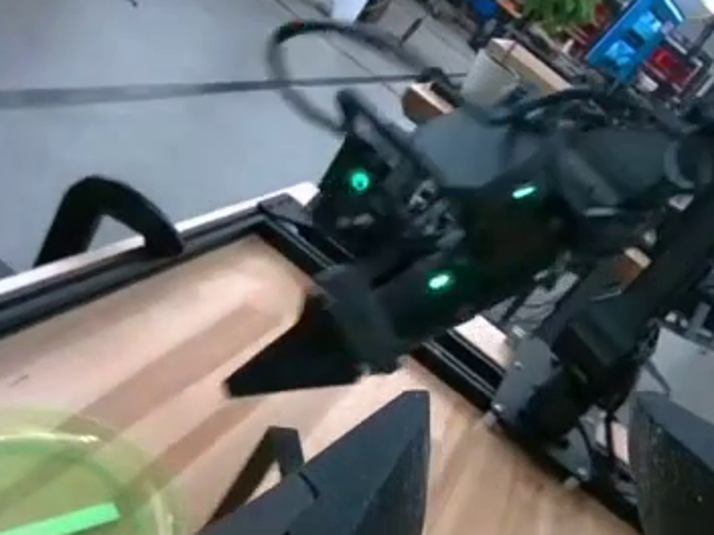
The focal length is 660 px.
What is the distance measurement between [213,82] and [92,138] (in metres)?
1.06

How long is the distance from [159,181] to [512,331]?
192.1 centimetres

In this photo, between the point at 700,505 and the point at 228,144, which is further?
the point at 228,144

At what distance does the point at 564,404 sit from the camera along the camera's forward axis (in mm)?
635

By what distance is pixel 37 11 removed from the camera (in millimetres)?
3036

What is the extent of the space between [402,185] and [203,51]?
3.53 meters

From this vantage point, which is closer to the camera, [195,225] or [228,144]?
[195,225]

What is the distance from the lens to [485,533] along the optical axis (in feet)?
1.74

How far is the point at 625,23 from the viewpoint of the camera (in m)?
2.63

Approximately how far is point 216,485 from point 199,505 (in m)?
0.02

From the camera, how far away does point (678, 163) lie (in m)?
0.41

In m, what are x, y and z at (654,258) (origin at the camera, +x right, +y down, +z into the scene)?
(0.272, -0.009, 0.568)

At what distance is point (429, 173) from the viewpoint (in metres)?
0.34

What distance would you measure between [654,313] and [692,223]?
8.9cm

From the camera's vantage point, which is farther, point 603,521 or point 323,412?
point 603,521

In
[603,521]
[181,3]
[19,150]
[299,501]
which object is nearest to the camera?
[299,501]

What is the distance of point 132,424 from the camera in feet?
1.51

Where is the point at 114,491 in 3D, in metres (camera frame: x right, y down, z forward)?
(-0.143, 0.135, 0.417)

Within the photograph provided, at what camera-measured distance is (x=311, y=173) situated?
3190 mm

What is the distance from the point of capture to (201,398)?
50.9 cm

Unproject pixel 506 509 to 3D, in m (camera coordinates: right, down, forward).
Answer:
(0.133, 0.218, 0.567)

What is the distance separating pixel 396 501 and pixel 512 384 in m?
0.64

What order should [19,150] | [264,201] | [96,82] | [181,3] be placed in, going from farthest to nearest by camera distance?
[181,3], [96,82], [19,150], [264,201]
